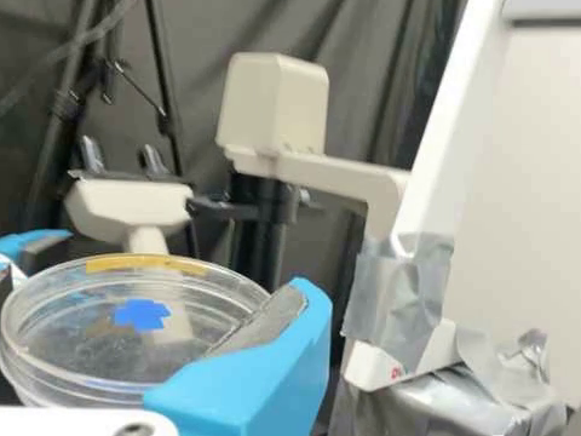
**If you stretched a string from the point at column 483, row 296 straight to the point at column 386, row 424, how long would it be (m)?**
About 0.858 m

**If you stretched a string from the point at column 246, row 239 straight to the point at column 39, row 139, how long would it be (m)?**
About 0.522 m

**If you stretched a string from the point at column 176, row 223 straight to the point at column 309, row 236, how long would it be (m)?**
About 0.577 m

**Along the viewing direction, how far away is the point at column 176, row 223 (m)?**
About 0.609 m

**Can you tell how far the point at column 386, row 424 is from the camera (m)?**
About 0.301 m

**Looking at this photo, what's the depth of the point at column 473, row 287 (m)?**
About 1.100 m

